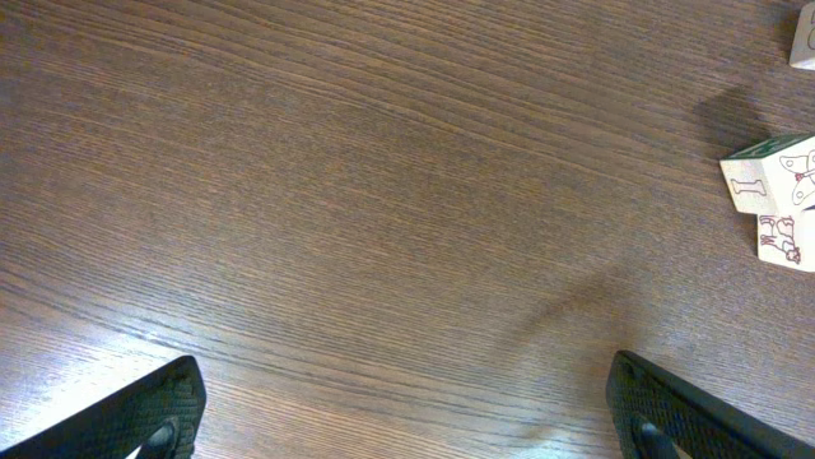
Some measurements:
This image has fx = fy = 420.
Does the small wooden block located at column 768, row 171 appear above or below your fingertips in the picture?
above
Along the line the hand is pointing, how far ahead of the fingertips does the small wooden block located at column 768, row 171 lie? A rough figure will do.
approximately 12 cm
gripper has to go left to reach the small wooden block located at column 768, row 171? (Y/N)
N
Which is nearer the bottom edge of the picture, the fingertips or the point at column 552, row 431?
the point at column 552, row 431
